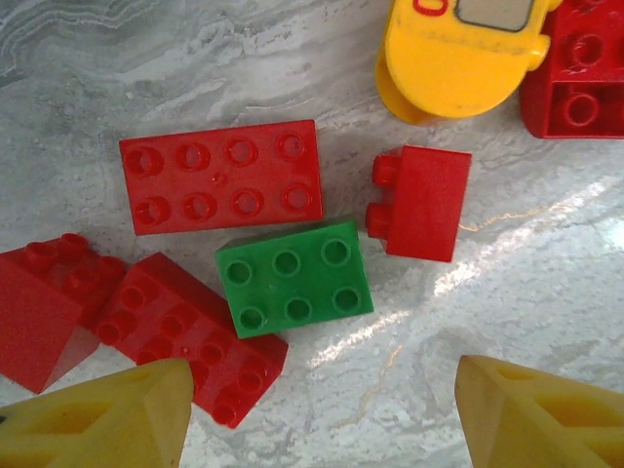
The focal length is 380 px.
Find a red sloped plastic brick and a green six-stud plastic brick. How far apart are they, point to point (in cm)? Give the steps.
Red sloped plastic brick: pixel (39, 317), depth ≈ 12.3 cm
Green six-stud plastic brick: pixel (292, 278), depth ≈ 12.5 cm
Gap across the image ≈ 8.3 cm
Depth gap = 12.5 - 12.3 = 0.2 cm
Total distance = sqrt(gap across the image^2 + depth gap^2) = sqrt(8.3^2 + 0.2^2) = 8.3 cm
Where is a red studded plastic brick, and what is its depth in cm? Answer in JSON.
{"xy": [583, 88], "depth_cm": 11.3}
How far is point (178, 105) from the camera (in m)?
0.137
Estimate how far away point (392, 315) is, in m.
0.147
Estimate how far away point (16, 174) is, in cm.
14.5
